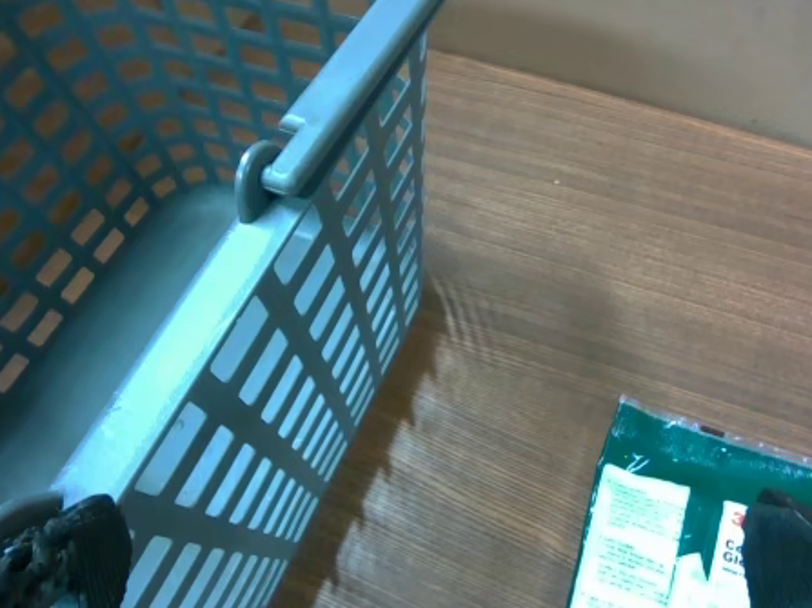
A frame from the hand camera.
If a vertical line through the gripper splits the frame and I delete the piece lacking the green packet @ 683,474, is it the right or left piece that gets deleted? Left.
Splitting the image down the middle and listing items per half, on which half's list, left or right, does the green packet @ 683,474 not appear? Left.
